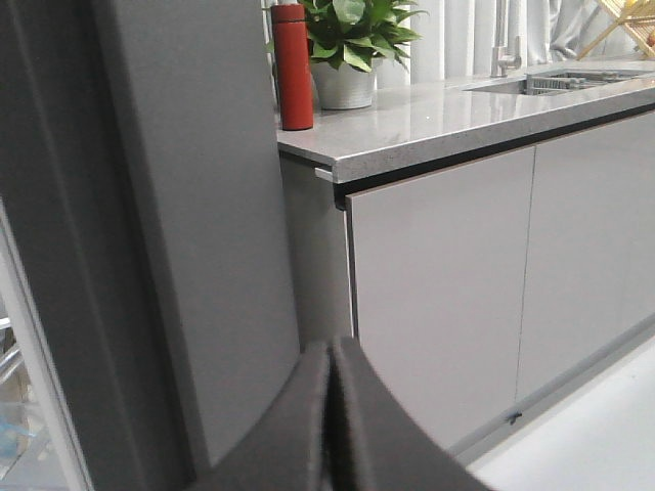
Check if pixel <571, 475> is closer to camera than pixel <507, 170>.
No
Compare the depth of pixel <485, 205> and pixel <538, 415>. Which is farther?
Pixel <538, 415>
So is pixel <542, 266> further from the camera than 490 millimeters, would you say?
Yes
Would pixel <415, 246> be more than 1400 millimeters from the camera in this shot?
No
